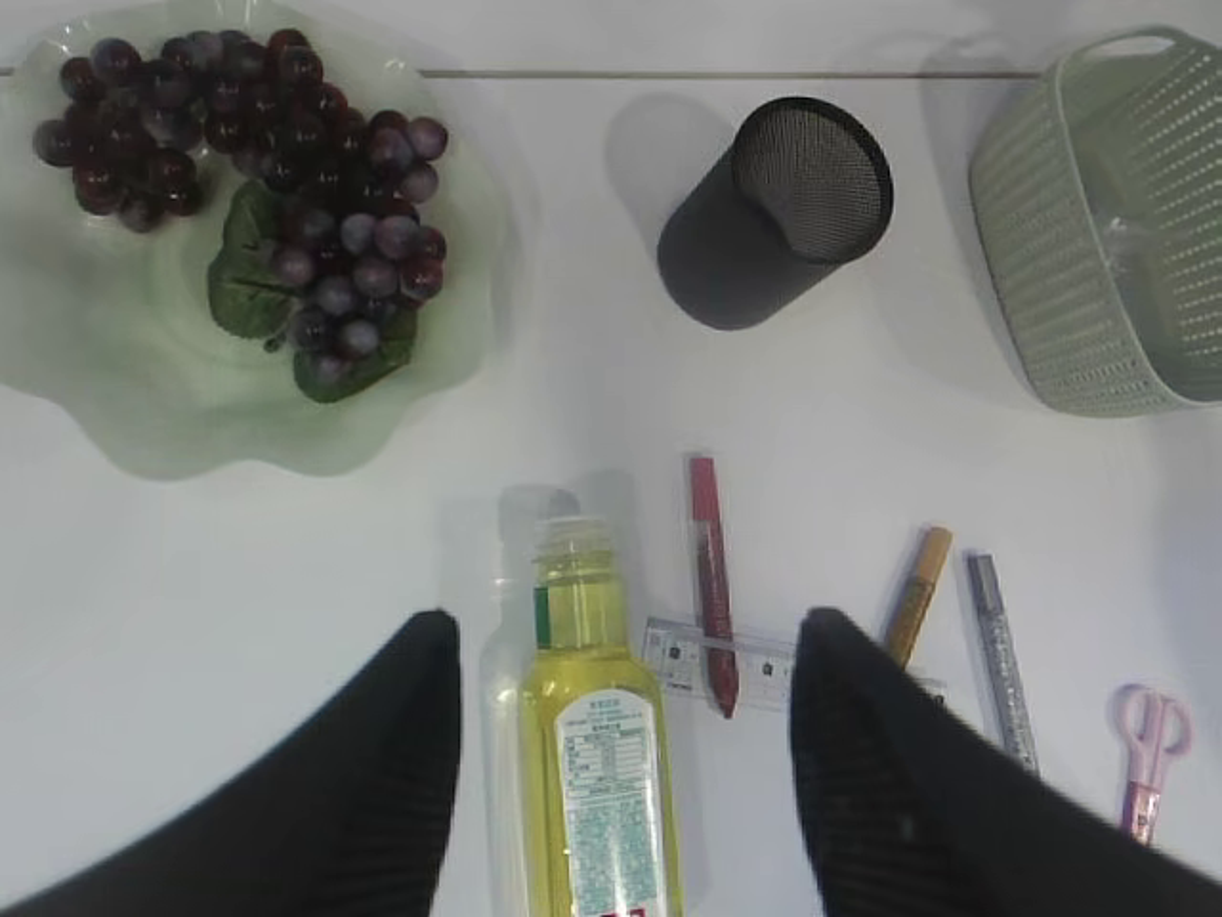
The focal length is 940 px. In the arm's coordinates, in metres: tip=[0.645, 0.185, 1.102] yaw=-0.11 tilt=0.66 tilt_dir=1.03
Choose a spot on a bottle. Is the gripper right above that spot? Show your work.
Bottle: at (596, 768)
Where the gripper would land: (389, 645)
Gap right in the image ≈ 0.081 m
Gap up in the image ≈ -0.047 m
Image right, in the arm's axes = (cos(yaw), sin(yaw)) = (cos(-0.11), sin(-0.11)) = (0.994, -0.110)
Image up, in the arm's axes = (-sin(yaw), cos(yaw)) = (0.110, 0.994)
Move = gap right × image right + gap up × image up = 0.081 × (0.994, -0.110) + (-0.047) × (0.110, 0.994) = (0.075, -0.056) m
New position = tip + move = (0.645, 0.185) + (0.075, -0.056) = (0.720, 0.129) m
Length of the move = √(0.075² + (-0.056)²) = 0.094 m
Lined up (within 0.02 m)? 0.094 ≥ 0.02, so no
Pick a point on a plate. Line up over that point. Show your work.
Plate: at (107, 333)
Where the gripper would land: (389, 645)
Gap right in the image ≈ -0.129 m
Gap up in the image ≈ 0.134 m
Image right, in the arm's axes = (cos(yaw), sin(yaw)) = (cos(-0.11), sin(-0.11)) = (0.994, -0.110)
Image up, in the arm's axes = (-sin(yaw), cos(yaw)) = (0.110, 0.994)
Move = gap right × image right + gap up × image up = -0.129 × (0.994, -0.110) + 0.134 × (0.110, 0.994) = (-0.113, 0.147) m
New position = tip + move = (0.645, 0.185) + (-0.113, 0.147) = (0.532, 0.332) m
Length of the move = √((-0.113)² + 0.147²) = 0.185 m
Lined up already (within 0.02 m)? 0.185 ≥ 0.02, so no
